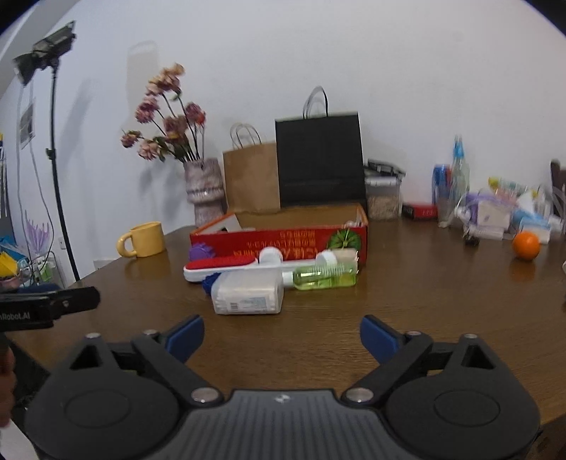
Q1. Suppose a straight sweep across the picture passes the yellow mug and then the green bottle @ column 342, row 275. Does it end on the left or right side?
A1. Right

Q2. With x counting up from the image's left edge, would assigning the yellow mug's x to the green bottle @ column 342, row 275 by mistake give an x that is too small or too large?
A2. Too small

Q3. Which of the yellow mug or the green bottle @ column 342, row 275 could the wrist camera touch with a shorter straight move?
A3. The green bottle

